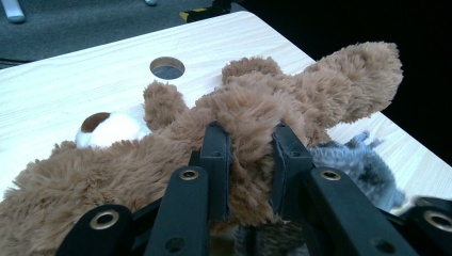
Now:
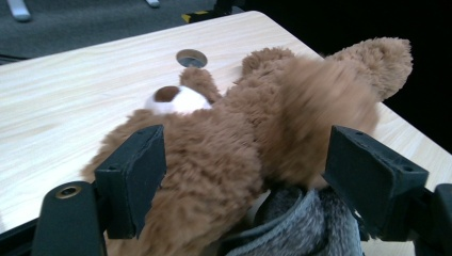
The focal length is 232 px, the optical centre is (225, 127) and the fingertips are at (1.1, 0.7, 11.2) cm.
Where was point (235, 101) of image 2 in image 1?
[184, 125]
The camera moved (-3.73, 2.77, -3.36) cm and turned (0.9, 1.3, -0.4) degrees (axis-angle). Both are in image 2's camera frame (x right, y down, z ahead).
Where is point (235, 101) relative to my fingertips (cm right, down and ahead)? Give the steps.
Same point in image 1: (184, 125)
Lens distortion: small
Without the rotation = (184, 125) rotated by (-0.9, -1.3, 0.4) degrees = (179, 128)
Parallax in x = 179 - 235 = -56 px
Pixels from centre = 179 - 225 = -46 px
Depth = (focal length * move right - pixels from centre * move ahead) / parallax = (232 * (-3.73) - (-46) * (-3.36)) / (-56) = (-865.36 - 154.56) / (-56) = -1019.92 / (-56) = 18.2 cm
Right of the camera = (x - centre x) * depth / focal length = (235 - 225) * 18.2 / 232 = 0.8 cm
Down from the camera = (y - centre y) * depth / focal length = (101 - 127) * 18.2 / 232 = -2.0 cm
From the fingertips = (right, down, depth) - fingertips = (0.8, -2.0, 18.2) - (1.1, 0.7, 11.2) = (-0.3, -2.7, 7.0) cm
Between the fingers? no
